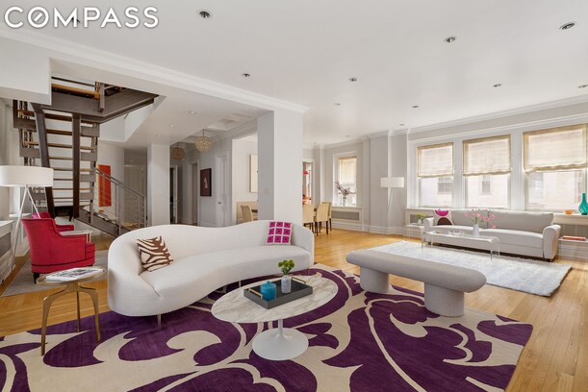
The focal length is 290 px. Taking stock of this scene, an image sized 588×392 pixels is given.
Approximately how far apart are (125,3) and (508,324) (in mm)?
4436

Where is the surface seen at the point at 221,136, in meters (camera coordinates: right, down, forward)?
(-2.06, -1.69, 8.17)

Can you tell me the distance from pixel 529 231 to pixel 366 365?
5.08 m

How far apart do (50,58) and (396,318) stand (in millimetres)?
4438

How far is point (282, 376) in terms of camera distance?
1.88m

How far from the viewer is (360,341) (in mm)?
2302

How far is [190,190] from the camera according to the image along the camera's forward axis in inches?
399

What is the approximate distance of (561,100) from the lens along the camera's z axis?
17.0 feet

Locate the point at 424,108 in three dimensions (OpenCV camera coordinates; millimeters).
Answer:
(2577, -1735, 5643)

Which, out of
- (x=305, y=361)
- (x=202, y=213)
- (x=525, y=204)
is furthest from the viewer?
(x=202, y=213)

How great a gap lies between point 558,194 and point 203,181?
344 inches

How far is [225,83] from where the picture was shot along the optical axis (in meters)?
4.26

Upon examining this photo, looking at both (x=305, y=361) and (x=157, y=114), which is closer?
(x=305, y=361)

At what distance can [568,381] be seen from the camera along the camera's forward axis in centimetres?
186

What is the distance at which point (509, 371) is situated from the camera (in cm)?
193

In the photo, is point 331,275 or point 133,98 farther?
point 133,98

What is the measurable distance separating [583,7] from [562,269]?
140 inches

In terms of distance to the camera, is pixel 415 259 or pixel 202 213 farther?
pixel 202 213

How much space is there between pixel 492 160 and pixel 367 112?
2.95 meters

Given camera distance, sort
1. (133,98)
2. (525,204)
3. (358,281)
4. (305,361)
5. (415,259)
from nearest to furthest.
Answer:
(305,361) < (415,259) < (358,281) < (133,98) < (525,204)

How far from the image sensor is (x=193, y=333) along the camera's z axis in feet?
7.99

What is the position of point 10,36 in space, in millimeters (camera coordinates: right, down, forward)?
(-2786, -1572, 2796)

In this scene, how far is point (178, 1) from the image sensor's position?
2429mm
